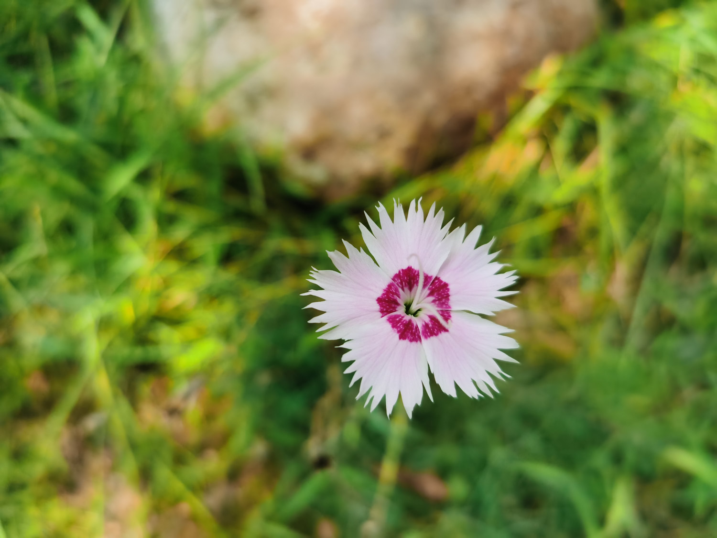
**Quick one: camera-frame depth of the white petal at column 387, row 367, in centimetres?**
Measured from the camera, the white petal at column 387, row 367 is 10 cm away.

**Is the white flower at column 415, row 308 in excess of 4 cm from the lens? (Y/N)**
Y

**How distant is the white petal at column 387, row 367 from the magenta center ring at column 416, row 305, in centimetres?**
Measured in 3D, the distance from the magenta center ring at column 416, row 305 to the white petal at column 387, row 367 is 1 cm.

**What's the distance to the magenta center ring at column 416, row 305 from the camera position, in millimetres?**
In this image, the depth of the magenta center ring at column 416, row 305 is roughly 97 mm.

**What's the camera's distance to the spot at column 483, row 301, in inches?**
The spot at column 483, row 301 lies at roughly 4 in from the camera.

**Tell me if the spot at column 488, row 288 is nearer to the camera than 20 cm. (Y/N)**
Y

